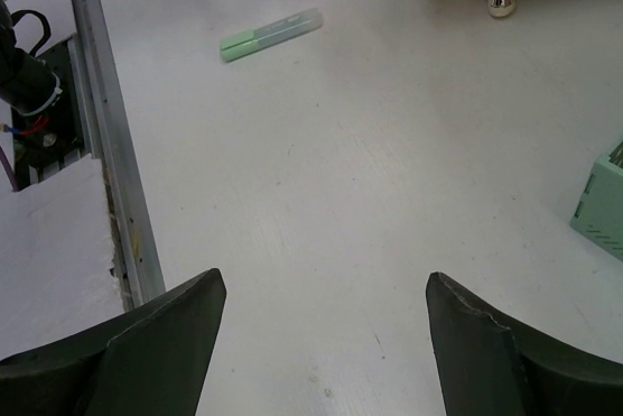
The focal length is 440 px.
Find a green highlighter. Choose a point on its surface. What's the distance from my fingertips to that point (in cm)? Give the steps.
Where the fingertips would meet: at (324, 283), depth: about 14.9 cm
Green highlighter: at (270, 34), depth: about 47.3 cm
Ahead = object depth - fingertip depth = 47.3 - 14.9 = 32.4 cm
Right of the fingertips: about -7.2 cm
Down from the fingertips: about -23.3 cm
Distance = sqrt(ahead^2 + right^2 + down^2) = sqrt(32.4^2 + (-7.2)^2 + (-23.3)^2) = 40.6 cm
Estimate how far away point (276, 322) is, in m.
0.353
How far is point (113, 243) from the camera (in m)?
0.434
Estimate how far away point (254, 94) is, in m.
0.460
